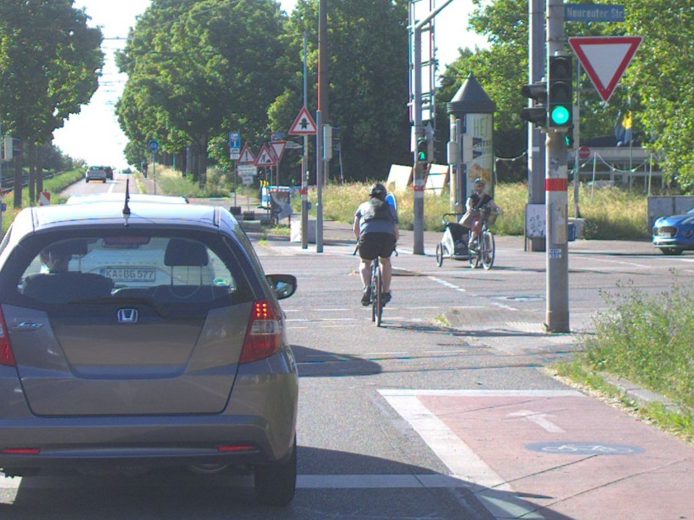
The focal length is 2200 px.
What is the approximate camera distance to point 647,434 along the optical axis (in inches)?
586

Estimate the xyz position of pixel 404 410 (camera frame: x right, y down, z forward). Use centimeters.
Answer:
(42, 110, 1626)

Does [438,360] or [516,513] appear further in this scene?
[438,360]

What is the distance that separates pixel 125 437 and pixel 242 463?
55 cm

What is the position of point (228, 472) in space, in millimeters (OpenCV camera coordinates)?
(-544, 962, 10067)

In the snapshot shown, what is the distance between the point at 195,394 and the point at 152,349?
0.95ft

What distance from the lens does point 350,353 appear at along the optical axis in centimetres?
2214

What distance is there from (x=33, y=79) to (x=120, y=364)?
6547cm

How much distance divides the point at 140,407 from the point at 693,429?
5.88m

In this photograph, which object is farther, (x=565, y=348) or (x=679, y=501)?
(x=565, y=348)

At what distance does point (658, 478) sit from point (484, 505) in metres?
1.73

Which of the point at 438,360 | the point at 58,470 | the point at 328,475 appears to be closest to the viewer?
the point at 58,470

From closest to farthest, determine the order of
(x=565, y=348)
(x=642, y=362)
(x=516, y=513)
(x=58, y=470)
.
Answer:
(x=58, y=470) < (x=516, y=513) < (x=642, y=362) < (x=565, y=348)

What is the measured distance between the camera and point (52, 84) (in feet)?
248

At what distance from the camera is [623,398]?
56.2ft

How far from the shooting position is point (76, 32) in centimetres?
7572

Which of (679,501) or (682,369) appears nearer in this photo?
(679,501)

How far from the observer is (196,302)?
11593 mm

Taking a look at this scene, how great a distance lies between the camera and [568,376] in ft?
63.4

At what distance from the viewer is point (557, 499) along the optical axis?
11.7 m

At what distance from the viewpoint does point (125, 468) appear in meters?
10.0

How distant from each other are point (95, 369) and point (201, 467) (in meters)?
0.66

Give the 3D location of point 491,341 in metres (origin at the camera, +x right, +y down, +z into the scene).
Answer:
(1.60, 0.91, 24.67)
